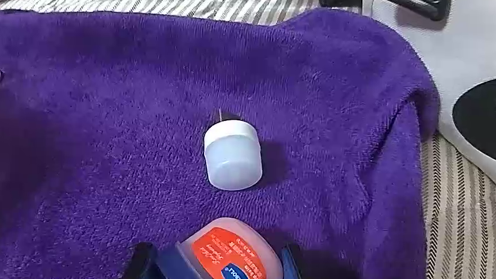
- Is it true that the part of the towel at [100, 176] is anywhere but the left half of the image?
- no
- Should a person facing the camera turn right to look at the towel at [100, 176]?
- yes
